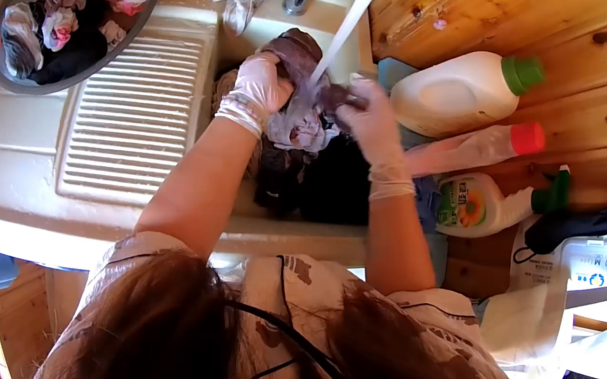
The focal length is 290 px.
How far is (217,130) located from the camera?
1.119 ft

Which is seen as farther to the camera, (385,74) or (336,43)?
(385,74)

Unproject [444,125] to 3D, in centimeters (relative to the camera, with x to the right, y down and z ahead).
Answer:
(24.4, -10.7, 45.1)

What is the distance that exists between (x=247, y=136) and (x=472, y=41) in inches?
16.53

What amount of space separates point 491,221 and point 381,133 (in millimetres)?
240

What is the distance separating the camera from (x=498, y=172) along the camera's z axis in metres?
0.447

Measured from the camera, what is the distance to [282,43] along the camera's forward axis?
0.362m

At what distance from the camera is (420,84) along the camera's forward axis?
1.300 feet

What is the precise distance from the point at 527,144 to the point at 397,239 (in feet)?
0.732

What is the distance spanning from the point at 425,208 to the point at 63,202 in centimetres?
62.9

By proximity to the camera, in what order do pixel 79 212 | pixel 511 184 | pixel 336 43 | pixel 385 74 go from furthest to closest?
pixel 385 74 → pixel 511 184 → pixel 79 212 → pixel 336 43

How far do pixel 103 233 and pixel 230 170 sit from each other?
246 mm

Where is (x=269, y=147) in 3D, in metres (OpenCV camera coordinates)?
(-0.073, -0.090, 0.620)

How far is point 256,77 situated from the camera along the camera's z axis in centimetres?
34.8

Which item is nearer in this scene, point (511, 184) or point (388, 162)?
point (388, 162)

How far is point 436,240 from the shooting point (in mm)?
521

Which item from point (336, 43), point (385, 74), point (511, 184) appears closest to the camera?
point (336, 43)

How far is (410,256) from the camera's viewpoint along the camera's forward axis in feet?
1.157

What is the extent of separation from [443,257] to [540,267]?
23.1cm

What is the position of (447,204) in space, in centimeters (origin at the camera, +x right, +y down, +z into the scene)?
(27.0, 3.1, 50.2)

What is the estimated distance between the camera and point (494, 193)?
41.0cm

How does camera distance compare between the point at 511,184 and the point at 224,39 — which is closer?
the point at 511,184

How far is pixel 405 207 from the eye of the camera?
368mm
